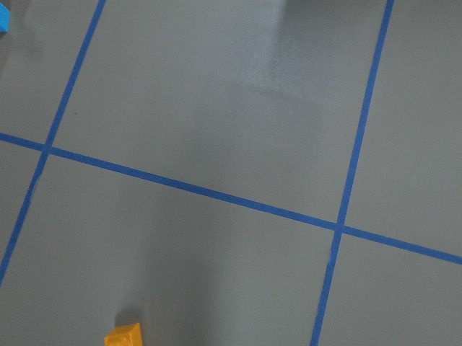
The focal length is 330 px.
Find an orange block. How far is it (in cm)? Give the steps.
Pixel: (125, 335)
Edges: (108, 334), (140, 334)
Size in pixels = 140 - 108 = 32 px
Actual size: about 3.8 cm
Distance = focal length * actual size / size in pixels = 330 * 3.8 / 32 = 39.2 cm
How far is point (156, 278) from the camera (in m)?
0.42
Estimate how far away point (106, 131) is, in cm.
45.1
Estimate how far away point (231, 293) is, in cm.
42.3
